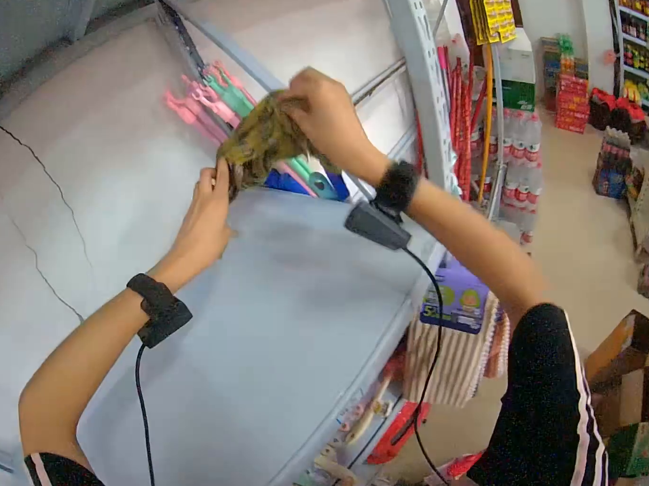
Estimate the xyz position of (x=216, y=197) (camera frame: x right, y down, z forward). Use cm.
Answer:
(-13.0, -5.5, 33.4)

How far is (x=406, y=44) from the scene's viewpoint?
0.832ft

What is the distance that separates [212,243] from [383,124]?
3.922 ft

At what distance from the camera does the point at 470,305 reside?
0.431 meters

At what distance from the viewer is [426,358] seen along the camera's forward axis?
0.496m

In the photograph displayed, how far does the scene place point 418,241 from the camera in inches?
15.89

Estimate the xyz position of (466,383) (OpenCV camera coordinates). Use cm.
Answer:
(27.5, 26.5, 45.7)

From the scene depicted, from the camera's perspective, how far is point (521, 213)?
1540 millimetres

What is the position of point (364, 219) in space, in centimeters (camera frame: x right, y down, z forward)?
(4.2, -2.5, 30.2)

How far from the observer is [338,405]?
0.288 m

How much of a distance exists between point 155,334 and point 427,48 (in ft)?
1.435

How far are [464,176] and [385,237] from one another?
1159 mm

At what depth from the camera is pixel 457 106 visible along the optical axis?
121.8cm

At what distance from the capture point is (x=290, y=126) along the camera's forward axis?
34.6 cm

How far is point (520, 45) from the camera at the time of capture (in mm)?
918

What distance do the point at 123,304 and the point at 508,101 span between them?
172.4cm
